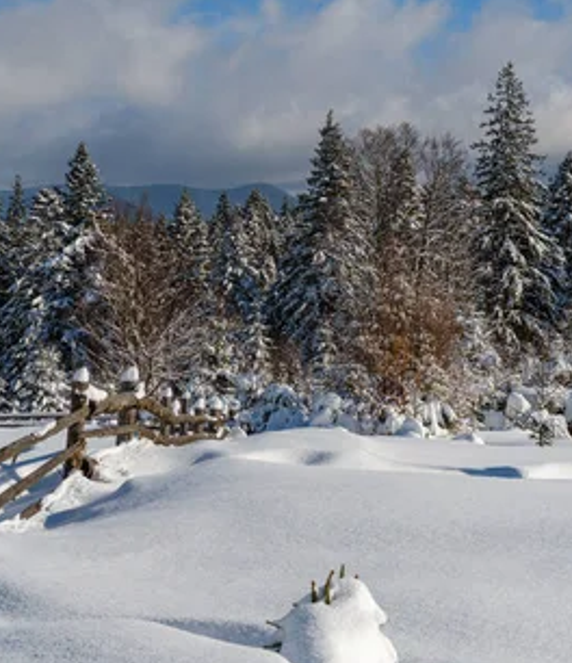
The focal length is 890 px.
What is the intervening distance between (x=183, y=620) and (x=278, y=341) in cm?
3750

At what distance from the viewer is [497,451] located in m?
11.9

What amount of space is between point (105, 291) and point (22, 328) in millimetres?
5896

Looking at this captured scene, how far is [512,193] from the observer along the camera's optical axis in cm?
3622

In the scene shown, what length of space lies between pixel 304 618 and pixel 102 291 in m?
29.2

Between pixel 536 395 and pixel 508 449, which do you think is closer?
pixel 508 449

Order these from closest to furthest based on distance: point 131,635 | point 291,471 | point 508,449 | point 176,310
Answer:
point 131,635 < point 291,471 < point 508,449 < point 176,310

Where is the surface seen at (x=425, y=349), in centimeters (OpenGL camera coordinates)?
(299, -41, -1911)

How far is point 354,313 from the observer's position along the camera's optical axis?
73.5ft

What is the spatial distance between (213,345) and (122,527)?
27252 millimetres

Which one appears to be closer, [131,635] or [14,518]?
[131,635]

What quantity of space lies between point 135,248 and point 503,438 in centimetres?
1664

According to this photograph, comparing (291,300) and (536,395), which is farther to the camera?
(291,300)

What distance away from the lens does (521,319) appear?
116 feet

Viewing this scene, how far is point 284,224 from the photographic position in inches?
2487

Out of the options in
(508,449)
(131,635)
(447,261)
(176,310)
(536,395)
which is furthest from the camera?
(176,310)

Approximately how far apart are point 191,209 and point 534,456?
38.2 metres

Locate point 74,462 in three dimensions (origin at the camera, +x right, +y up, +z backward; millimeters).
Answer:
(-2445, -1520, -10240)

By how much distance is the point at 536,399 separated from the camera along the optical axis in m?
21.1

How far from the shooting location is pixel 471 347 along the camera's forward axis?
78.9ft

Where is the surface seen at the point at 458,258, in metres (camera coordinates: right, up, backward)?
(5.59, 2.33, -29.26)

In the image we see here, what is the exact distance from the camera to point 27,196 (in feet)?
171

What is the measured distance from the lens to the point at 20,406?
3414 centimetres
